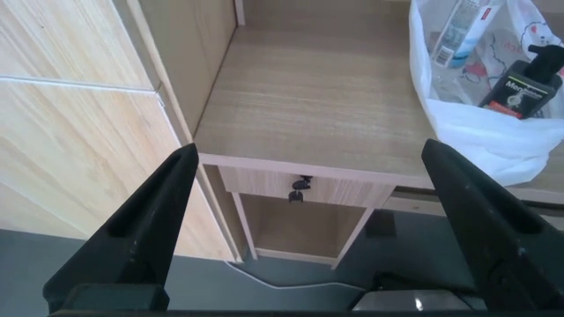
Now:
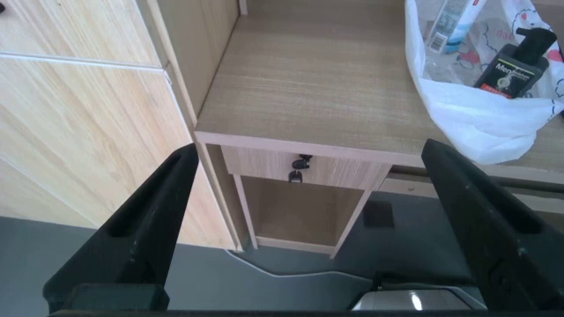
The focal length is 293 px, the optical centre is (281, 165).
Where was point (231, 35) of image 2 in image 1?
[228, 48]
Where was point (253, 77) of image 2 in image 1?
[251, 92]
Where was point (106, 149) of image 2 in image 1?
[98, 167]
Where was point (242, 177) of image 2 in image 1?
[241, 194]
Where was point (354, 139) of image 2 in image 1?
[357, 160]
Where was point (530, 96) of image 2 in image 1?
[541, 114]
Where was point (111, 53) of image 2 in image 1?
[99, 75]
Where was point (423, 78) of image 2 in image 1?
[430, 98]
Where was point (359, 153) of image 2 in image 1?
[363, 175]
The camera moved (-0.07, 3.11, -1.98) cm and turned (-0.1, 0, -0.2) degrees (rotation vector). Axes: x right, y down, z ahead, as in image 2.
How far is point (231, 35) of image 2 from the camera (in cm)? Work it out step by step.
In image 1: (228, 48)
Lens distortion: small
Corrected for the turn = (228, 48) rotated by (0.1, 0, 0.2) degrees = (228, 47)
Disparity in y = 47 - 35 = 12 px
Pixels from centre = 47 - 165 = -118 px
Depth = (focal length * move down - pixels from centre * move ahead) / disparity = (293 * 3.11 - (-118) * (-1.98)) / 12 = (911.23 - 233.64) / 12 = 677.59 / 12 = 56.5 cm
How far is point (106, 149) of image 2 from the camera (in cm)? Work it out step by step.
In image 1: (98, 167)
Lens distortion: small
Corrected for the turn = (98, 167) rotated by (0.1, 0, 0.2) degrees = (98, 166)
Disparity in y = 166 - 149 = 17 px
Pixels from centre = 166 - 165 = 1 px
Depth = (focal length * move down - pixels from centre * move ahead) / disparity = (293 * 3.11 - 1 * (-1.98)) / 17 = (911.23 - (-1.98)) / 17 = 913.21 / 17 = 53.7 cm
